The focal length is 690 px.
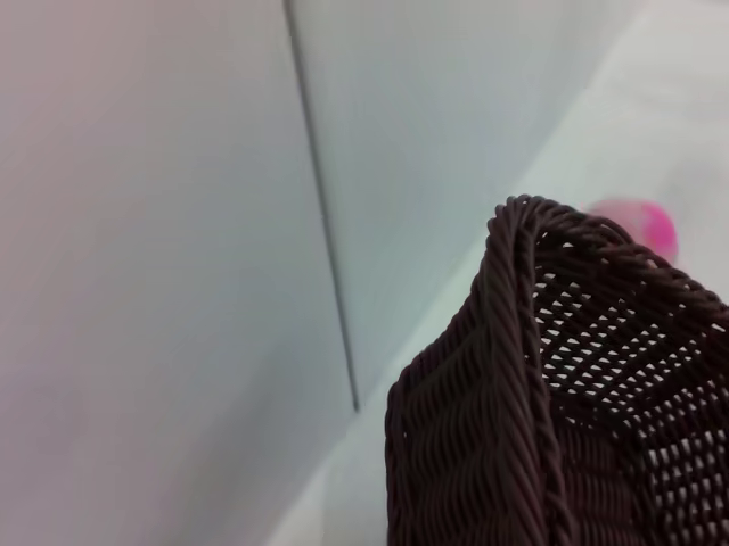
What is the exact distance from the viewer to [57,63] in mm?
176

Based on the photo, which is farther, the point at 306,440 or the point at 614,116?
the point at 614,116

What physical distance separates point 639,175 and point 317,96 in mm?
382

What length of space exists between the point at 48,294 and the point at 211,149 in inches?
2.79

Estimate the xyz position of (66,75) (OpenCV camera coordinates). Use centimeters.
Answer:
(-7.4, -5.2, 18.0)

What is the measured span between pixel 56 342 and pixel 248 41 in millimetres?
114

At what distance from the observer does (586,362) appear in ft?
1.224

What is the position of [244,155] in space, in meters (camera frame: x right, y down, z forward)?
(-0.041, -0.044, 0.251)

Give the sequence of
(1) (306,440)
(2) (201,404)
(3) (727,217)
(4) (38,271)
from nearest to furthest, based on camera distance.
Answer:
(4) (38,271) → (2) (201,404) → (1) (306,440) → (3) (727,217)

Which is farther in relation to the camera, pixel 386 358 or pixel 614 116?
pixel 614 116

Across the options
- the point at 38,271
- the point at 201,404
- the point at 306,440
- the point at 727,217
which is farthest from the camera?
the point at 727,217

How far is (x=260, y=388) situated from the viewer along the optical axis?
0.322 metres

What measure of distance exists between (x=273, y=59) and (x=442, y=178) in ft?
0.629

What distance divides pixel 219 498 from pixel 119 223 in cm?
16.4

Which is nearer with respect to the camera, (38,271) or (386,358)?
(38,271)

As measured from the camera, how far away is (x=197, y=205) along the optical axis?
0.786ft

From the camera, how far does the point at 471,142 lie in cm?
43.4

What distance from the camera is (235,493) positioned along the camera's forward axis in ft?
1.098

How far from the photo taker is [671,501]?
36.0cm

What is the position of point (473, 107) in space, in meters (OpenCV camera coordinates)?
(0.069, -0.101, 0.414)

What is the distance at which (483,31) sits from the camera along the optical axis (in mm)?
384

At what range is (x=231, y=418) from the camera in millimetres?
310

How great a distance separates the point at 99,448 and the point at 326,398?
16.0 centimetres
